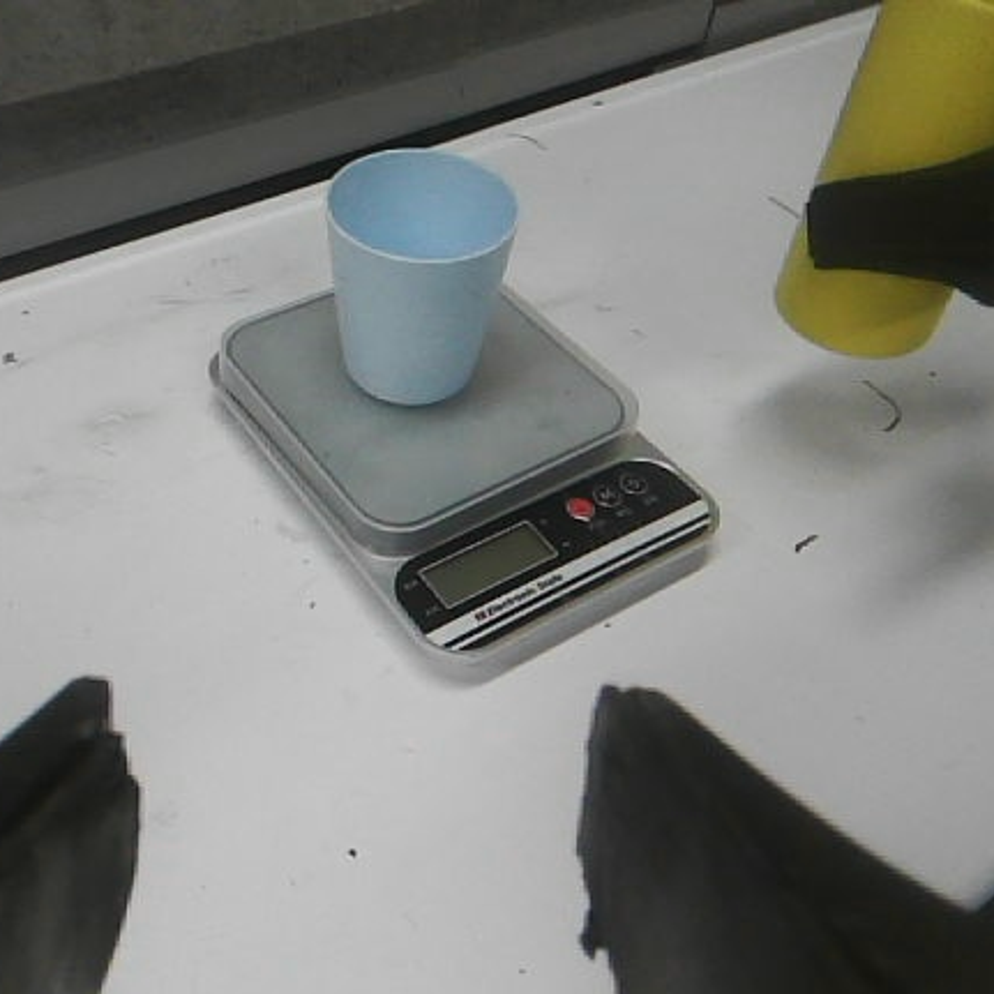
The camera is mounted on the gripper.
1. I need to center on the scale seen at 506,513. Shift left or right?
right
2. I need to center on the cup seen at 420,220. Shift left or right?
right
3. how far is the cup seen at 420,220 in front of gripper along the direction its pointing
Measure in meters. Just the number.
0.378
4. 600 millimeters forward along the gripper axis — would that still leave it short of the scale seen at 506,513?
No
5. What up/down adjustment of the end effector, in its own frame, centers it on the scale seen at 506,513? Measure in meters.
down 0.091
